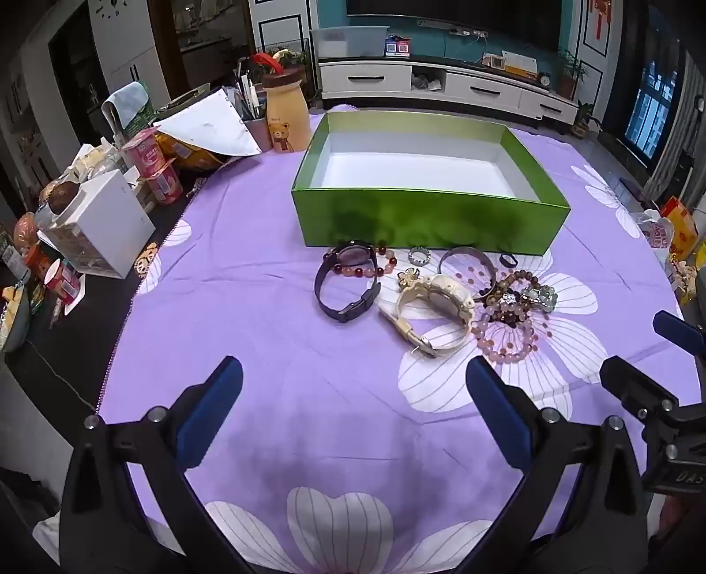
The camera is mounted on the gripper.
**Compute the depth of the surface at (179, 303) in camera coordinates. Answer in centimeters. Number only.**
24.5

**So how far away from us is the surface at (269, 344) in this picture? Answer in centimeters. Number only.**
21.8

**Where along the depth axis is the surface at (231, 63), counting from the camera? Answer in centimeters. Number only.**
251.8

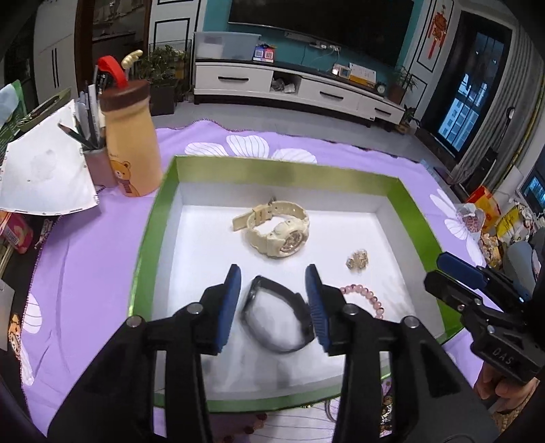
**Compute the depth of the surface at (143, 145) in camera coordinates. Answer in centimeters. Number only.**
19.7

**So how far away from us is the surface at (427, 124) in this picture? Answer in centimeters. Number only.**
208.1

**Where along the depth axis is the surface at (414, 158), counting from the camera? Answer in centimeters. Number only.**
167.6

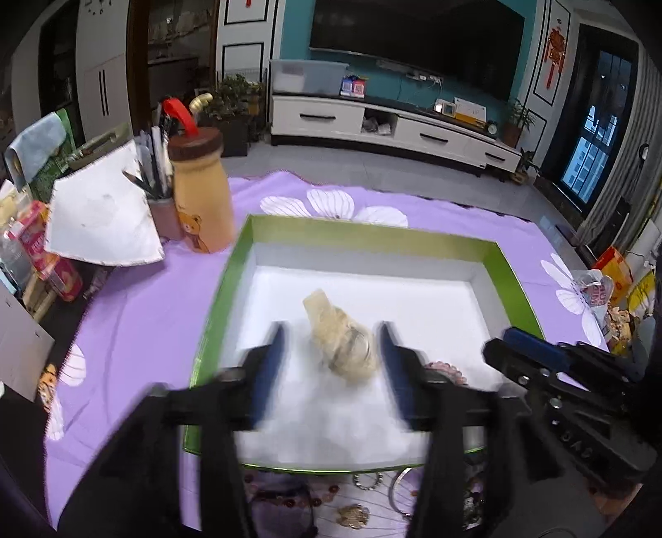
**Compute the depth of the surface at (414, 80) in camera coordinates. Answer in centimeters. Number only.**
150.9

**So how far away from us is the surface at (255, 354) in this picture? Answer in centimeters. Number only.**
9.5

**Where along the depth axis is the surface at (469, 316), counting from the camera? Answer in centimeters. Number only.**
26.2

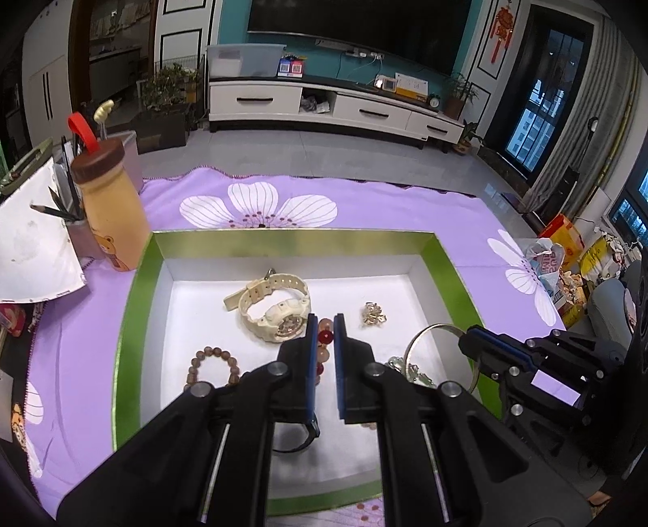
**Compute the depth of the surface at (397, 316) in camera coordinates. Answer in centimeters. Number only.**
25.3

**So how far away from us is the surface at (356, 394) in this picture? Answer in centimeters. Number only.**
6.9

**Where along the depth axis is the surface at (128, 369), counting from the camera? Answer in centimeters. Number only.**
11.5

